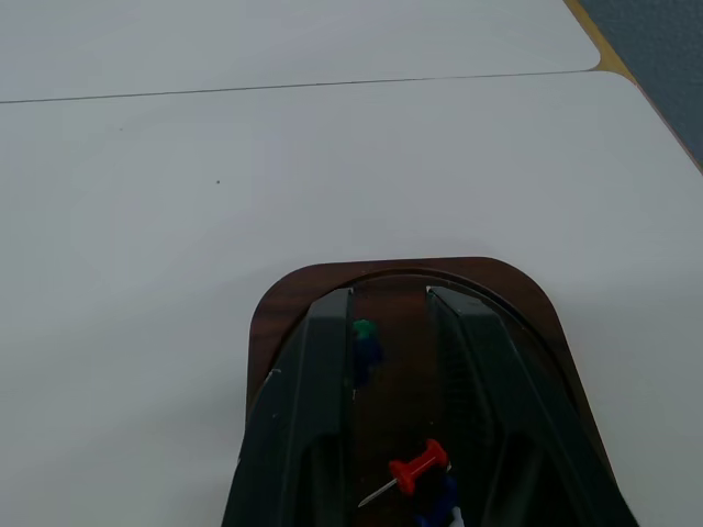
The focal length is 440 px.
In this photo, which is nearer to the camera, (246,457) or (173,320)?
(246,457)

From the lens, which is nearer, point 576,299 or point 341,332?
point 341,332

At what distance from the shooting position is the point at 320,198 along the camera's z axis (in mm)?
211

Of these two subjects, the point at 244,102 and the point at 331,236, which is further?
the point at 244,102

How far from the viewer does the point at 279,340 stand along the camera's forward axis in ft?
0.467

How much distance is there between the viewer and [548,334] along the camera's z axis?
0.497ft

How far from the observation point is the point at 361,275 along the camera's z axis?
159 mm

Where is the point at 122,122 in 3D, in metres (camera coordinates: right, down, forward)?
(-0.118, -0.076, 0.231)

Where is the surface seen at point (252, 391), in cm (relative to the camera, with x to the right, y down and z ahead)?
(-2.8, 4.0, 13.3)

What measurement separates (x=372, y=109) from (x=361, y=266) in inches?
4.78

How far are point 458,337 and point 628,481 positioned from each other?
127 millimetres

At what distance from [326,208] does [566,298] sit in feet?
0.378

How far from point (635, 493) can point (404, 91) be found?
0.219 metres

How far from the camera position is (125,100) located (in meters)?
0.239

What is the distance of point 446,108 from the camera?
248 millimetres

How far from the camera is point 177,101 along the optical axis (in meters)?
0.241

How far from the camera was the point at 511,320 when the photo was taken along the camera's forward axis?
154mm
